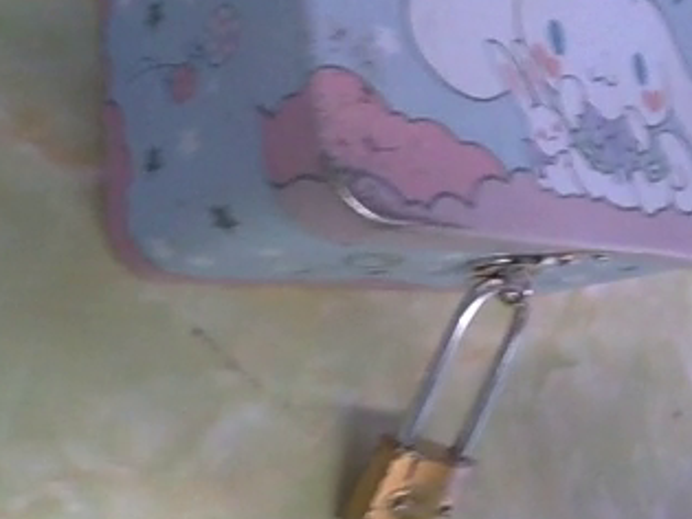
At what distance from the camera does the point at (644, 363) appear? 332 millimeters
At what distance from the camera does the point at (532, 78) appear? 178 millimeters
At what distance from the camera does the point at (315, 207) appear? 141 millimeters
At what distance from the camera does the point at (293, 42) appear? 140 millimeters
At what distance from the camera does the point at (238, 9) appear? 152 millimeters
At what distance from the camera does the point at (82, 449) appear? 176 millimeters
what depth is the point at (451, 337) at 216 millimeters
